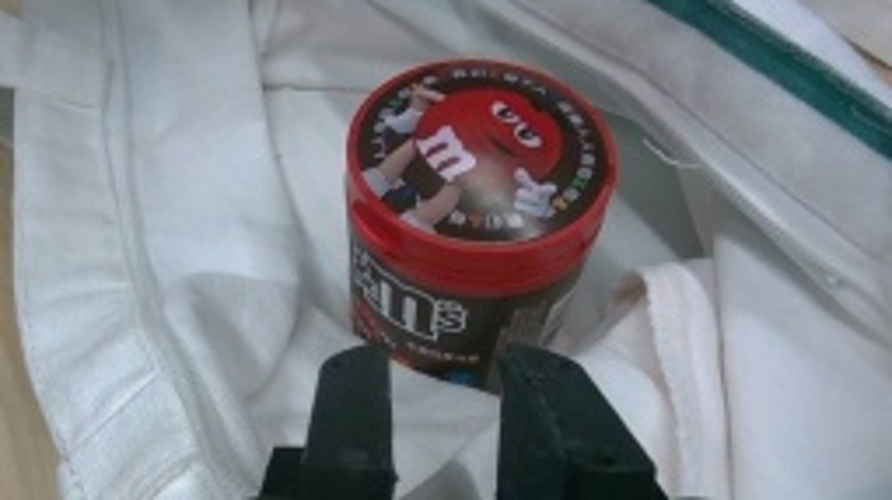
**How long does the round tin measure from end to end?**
Around 8.1cm long.

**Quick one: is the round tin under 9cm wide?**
Yes.

